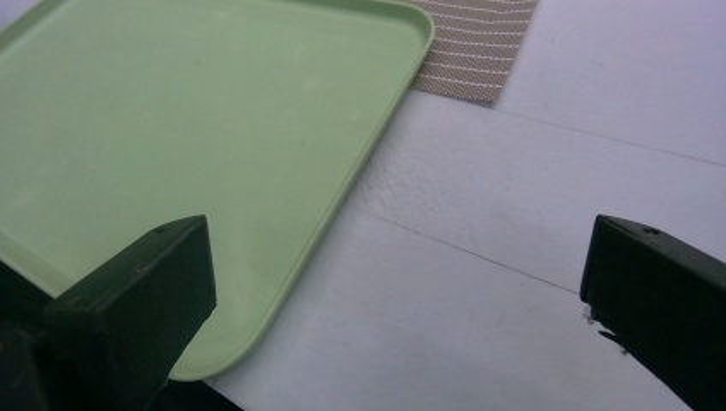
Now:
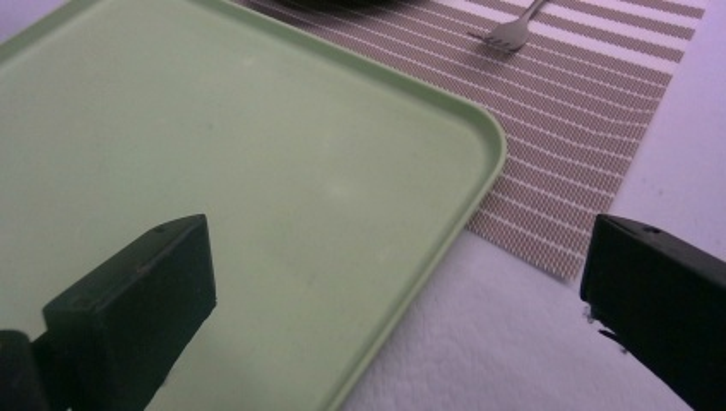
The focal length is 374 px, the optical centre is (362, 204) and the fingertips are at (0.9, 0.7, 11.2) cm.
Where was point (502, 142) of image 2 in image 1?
[431, 31]
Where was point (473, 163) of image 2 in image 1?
[411, 47]
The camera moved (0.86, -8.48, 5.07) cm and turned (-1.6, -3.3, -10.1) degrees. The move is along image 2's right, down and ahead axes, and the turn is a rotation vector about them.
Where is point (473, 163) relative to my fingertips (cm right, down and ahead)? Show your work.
Same point in image 1: (411, 47)
Lens distortion: small
Corrected for the turn = (411, 47) rotated by (1.6, 3.3, 10.1) degrees = (462, 46)
Parallax in y = 46 - 163 = -117 px
Pixels from centre = 46 - 204 = -158 px
Depth = (focal length * move down - pixels from centre * move ahead) / parallax = (374 * (-8.48) - (-158) * 5.07) / (-117) = (-3171.52 - (-801.06)) / (-117) = -2370.46 / (-117) = 20.3 cm
Right of the camera = (x - centre x) * depth / focal length = (473 - 362) * 20.3 / 374 = 6.0 cm
Down from the camera = (y - centre y) * depth / focal length = (163 - 204) * 20.3 / 374 = -2.2 cm
From the fingertips = (right, down, depth) - fingertips = (6.0, -2.2, 20.3) - (0.9, 0.7, 11.2) = (5.1, -2.9, 9.1) cm
Between the fingers? no
